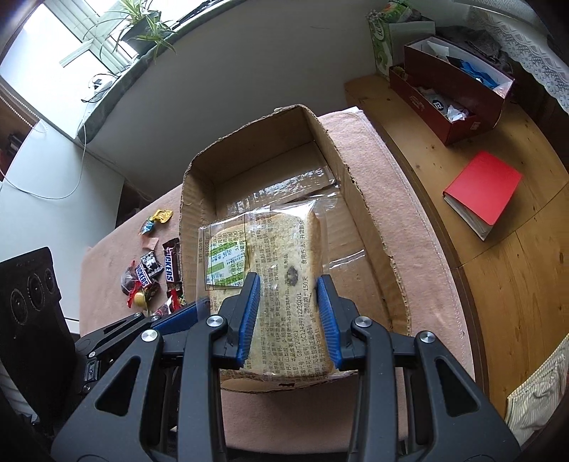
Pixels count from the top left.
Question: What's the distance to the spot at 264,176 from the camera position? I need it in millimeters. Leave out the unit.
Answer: 280

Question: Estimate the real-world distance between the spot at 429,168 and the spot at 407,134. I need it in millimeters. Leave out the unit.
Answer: 124

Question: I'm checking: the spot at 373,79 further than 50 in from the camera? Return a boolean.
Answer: False

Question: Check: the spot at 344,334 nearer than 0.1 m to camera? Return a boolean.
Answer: True

